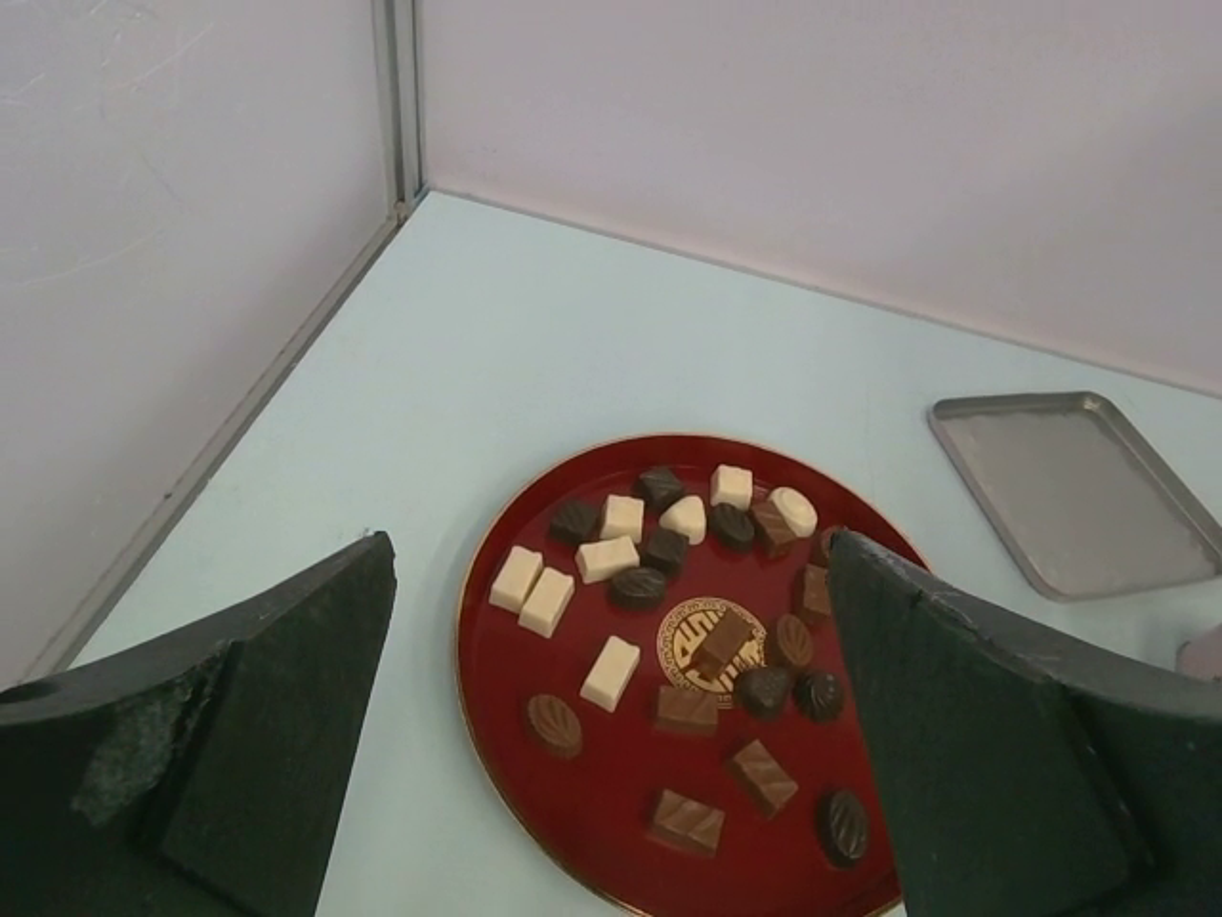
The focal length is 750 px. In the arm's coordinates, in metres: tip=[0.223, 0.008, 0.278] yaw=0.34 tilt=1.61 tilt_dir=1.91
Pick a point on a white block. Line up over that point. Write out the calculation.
White block: at (604, 686)
Where the gripper would land: (530, 879)
Offset right in the picture ≈ 0.032 m
Offset up in the picture ≈ 0.091 m
Picture right, in the arm's axes = (cos(yaw), sin(yaw)) = (cos(0.34), sin(0.34)) = (0.943, 0.333)
Picture up, in the arm's axes = (-sin(yaw), cos(yaw)) = (-0.333, 0.943)
Move = offset right · picture right + offset up · picture up = 0.032 · (0.943, 0.333) + 0.091 · (-0.333, 0.943) = (0.000, 0.096) m
Target = tip + move = (0.223, 0.008) + (0.000, 0.096) = (0.223, 0.104) m
Distance to move = √(0.000² + 0.096²) = 0.096 m
Lined up to begin with (within 0.02 m)? 0.096 ≥ 0.02, so no
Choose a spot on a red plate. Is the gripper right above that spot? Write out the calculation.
Red plate: at (587, 807)
Where the gripper would land: (530, 879)
Offset right in the picture ≈ 0.026 m
Offset up in the picture ≈ 0.033 m
Picture right, in the arm's axes = (cos(yaw), sin(yaw)) = (cos(0.34), sin(0.34)) = (0.943, 0.333)
Picture up, in the arm's axes = (-sin(yaw), cos(yaw)) = (-0.333, 0.943)
Move = offset right · picture right + offset up · picture up = 0.026 · (0.943, 0.333) + 0.033 · (-0.333, 0.943) = (0.014, 0.040) m
Target = tip + move = (0.223, 0.008) + (0.014, 0.040) = (0.237, 0.048) m
Distance to move = √(0.014² + 0.040²) = 0.042 m
Lined up (within 0.02 m)? 0.042 ≥ 0.02, so no
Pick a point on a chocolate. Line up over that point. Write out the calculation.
Chocolate: at (766, 782)
Where the gripper would land: (530, 879)
Offset right in the picture ≈ 0.116 m
Offset up in the picture ≈ 0.044 m
Picture right, in the arm's axes = (cos(yaw), sin(yaw)) = (cos(0.34), sin(0.34)) = (0.943, 0.333)
Picture up, in the arm's axes = (-sin(yaw), cos(yaw)) = (-0.333, 0.943)
Move = offset right · picture right + offset up · picture up = 0.116 · (0.943, 0.333) + 0.044 · (-0.333, 0.943) = (0.095, 0.080) m
Target = tip + move = (0.223, 0.008) + (0.095, 0.080) = (0.318, 0.088) m
Distance to move = √(0.095² + 0.080²) = 0.124 m
Lined up to begin with (within 0.02 m)? 0.124 ≥ 0.02, so no
